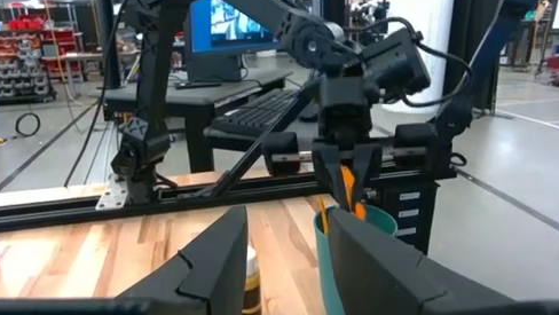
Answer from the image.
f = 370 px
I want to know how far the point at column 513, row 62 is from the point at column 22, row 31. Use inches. 269.0 inches
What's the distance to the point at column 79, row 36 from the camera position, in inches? 183.5 inches
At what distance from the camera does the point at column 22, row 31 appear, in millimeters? 4511 millimeters
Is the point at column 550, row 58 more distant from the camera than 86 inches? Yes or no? Yes
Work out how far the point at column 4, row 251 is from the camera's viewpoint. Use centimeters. 56.1 centimeters
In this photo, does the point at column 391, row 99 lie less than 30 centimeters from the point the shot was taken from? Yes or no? No
